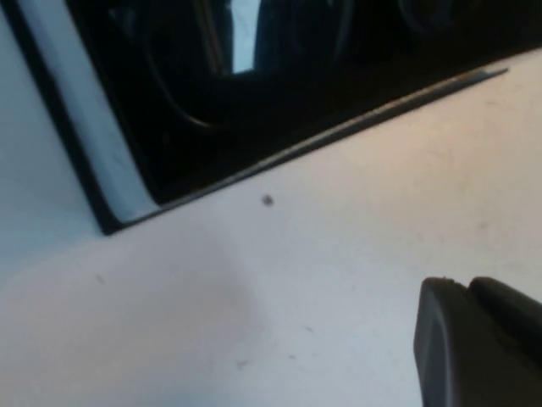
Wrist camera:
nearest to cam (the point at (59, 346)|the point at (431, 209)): point at (59, 346)
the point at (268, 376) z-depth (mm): 139
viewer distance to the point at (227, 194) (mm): 143
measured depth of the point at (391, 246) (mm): 165
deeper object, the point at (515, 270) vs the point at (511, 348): point at (515, 270)
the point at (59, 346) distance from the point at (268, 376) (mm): 54
